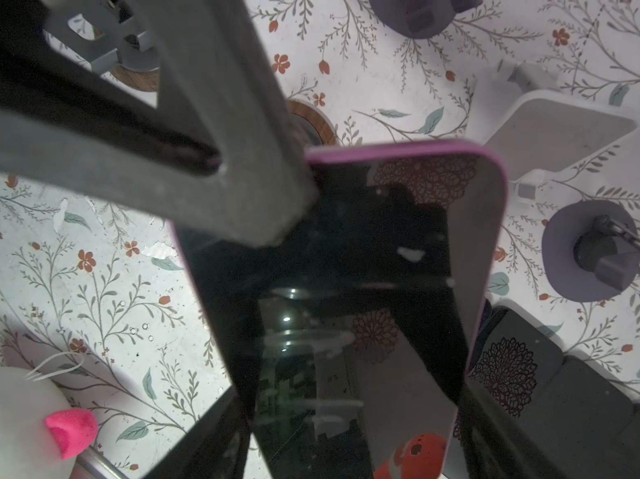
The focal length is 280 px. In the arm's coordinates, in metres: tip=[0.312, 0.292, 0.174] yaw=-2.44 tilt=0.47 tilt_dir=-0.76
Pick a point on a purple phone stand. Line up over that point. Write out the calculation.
Purple phone stand: pixel (417, 19)
Spot straight below the gripper: (353, 396)
Offset right in the image ≈ 0.049 m
Offset up in the image ≈ 0.227 m
Image right, in the arm's axes = (cos(yaw), sin(yaw)) = (cos(-2.44), sin(-2.44)) = (-0.764, -0.645)
Image up, in the arm's axes = (-sin(yaw), cos(yaw)) = (0.645, -0.764)
Move = offset right × image right + offset up × image up = 0.049 × (-0.764, -0.645) + 0.227 × (0.645, -0.764) = (0.109, -0.205) m
Goal = tip + move = (0.312, 0.292) + (0.109, -0.205) = (0.421, 0.087) m
Length of the move = √(0.109² + (-0.205)²) = 0.232 m
Lined up to begin with (within 0.02 m)? 0.232 ≥ 0.02, so no
